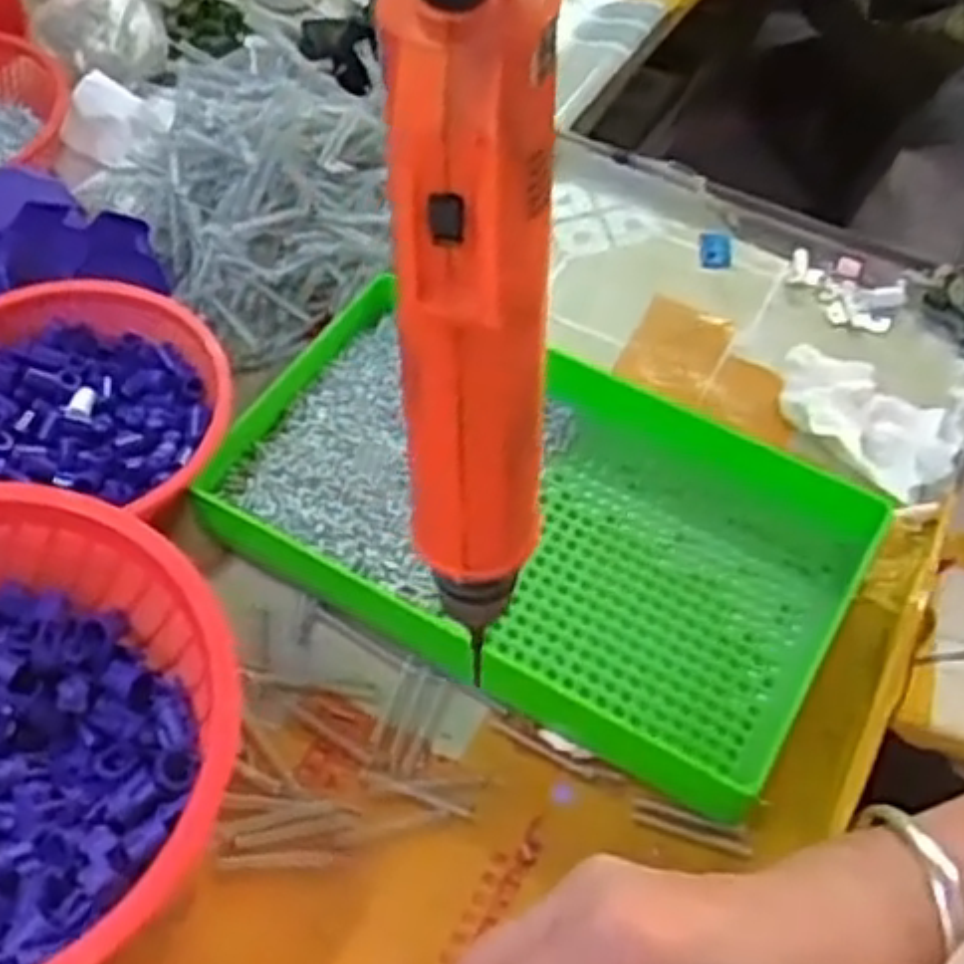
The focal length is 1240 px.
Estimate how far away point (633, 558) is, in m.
0.486
